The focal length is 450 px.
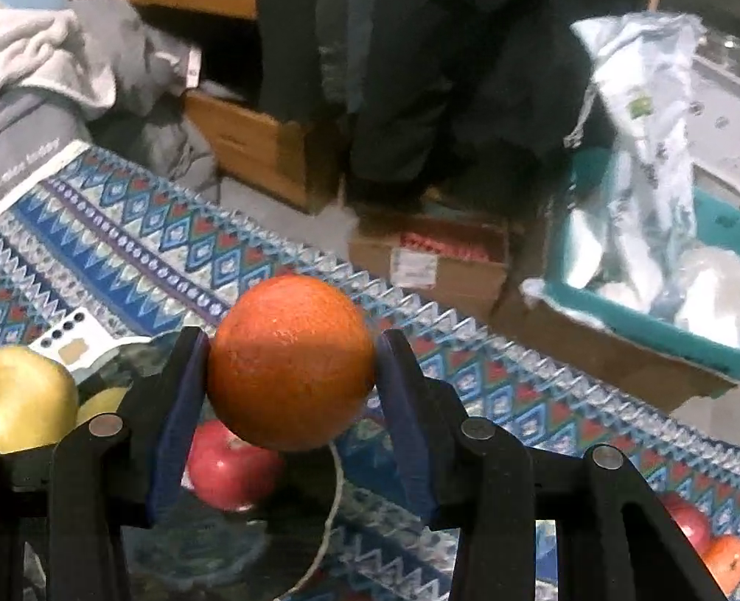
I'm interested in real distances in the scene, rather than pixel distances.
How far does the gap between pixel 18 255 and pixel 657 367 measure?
2.553ft

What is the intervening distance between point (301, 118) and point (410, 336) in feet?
1.296

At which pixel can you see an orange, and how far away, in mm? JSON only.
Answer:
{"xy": [292, 371], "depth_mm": 100}

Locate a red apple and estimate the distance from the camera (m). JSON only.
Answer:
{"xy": [230, 471], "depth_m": 0.275}

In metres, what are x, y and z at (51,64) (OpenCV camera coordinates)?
(-0.403, -0.295, 0.418)

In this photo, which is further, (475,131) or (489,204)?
(489,204)

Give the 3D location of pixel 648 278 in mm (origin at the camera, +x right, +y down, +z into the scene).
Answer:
(351, -13, 492)

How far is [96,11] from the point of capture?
23.27 inches

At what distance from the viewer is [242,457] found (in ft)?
0.920

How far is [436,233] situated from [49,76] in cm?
67.0

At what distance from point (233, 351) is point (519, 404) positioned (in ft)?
1.001

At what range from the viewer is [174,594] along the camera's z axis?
260 millimetres

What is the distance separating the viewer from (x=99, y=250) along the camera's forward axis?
1.406 feet

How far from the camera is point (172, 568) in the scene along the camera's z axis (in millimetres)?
273

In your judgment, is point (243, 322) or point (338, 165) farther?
point (338, 165)

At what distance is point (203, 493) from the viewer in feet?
0.918

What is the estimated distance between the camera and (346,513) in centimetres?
29.9

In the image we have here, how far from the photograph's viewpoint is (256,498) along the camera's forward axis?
0.286 metres

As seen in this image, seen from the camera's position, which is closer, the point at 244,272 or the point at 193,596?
the point at 193,596
